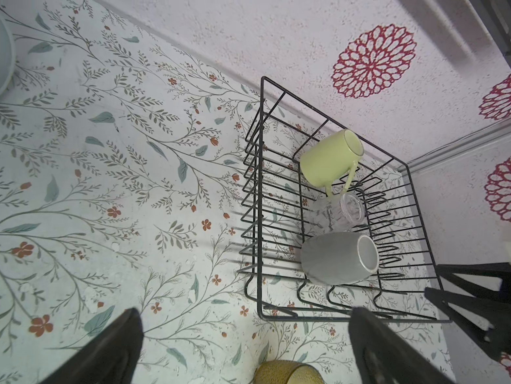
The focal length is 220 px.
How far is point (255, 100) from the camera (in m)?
0.491
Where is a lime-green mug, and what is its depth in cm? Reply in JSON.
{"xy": [329, 158], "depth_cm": 41.7}
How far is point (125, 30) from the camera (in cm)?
37.8
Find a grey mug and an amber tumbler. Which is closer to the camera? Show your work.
Grey mug: at (337, 259), depth ≈ 34.2 cm
Amber tumbler: at (288, 377), depth ≈ 25.8 cm
Compare the depths: 25.8 < 34.2
Closer: amber tumbler
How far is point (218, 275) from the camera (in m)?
0.325
